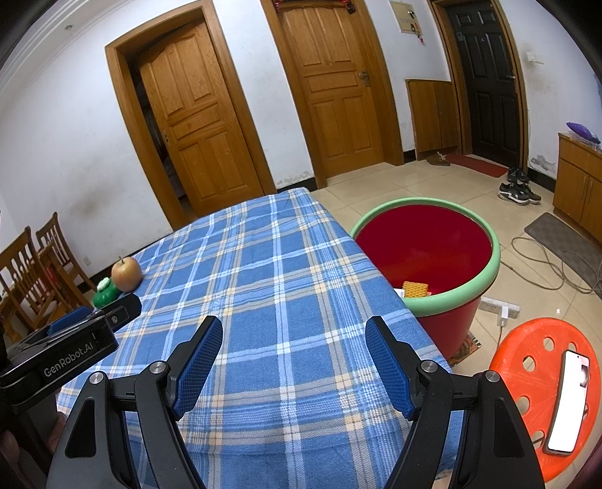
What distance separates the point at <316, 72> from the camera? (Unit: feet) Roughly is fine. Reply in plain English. From the viewpoint of this photo, the point at <316, 72> is 6 ft away.
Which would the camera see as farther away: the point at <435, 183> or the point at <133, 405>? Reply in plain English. Seen from the camera, of the point at <435, 183> and the point at <133, 405> the further one is the point at <435, 183>.
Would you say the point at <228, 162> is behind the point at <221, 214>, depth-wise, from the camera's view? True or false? true
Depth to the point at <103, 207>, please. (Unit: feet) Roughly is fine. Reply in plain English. The camera sees the point at <103, 207> at a depth of 5 ft.
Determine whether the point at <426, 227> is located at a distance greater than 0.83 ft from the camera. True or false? true
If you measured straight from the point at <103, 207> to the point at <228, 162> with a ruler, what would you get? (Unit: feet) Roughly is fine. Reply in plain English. The distance separating the point at <103, 207> and the point at <228, 162> is roughly 4 ft.
